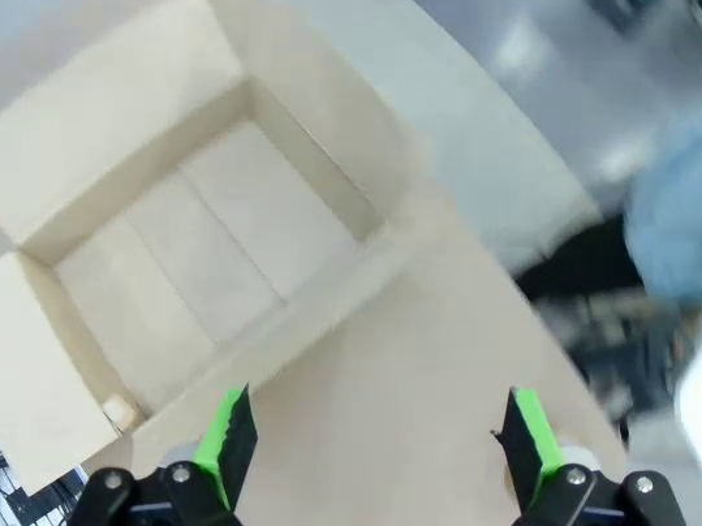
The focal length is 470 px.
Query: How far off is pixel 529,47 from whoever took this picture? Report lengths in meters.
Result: Pixel 529,47 lies at roughly 1.902 meters from the camera.
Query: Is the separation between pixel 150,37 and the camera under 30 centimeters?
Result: Nope.
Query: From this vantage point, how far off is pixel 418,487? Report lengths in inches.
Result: In camera coordinates, pixel 418,487 has a depth of 20.6 inches.
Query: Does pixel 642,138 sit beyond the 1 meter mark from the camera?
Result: Yep.
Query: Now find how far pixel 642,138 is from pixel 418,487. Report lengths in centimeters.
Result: The actual distance between pixel 418,487 and pixel 642,138 is close to 209.0 centimeters.
